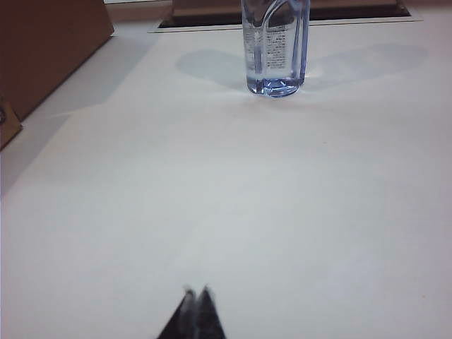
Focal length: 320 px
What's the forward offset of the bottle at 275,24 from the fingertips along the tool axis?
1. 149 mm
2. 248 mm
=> 2
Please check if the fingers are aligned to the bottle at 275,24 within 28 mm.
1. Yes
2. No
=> 2
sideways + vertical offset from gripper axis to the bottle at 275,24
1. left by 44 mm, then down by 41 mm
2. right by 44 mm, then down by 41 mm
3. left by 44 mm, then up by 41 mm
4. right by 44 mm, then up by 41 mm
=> 4
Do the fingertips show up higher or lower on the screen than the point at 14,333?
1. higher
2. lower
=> 1
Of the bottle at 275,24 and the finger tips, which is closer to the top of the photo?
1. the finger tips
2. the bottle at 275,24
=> 2
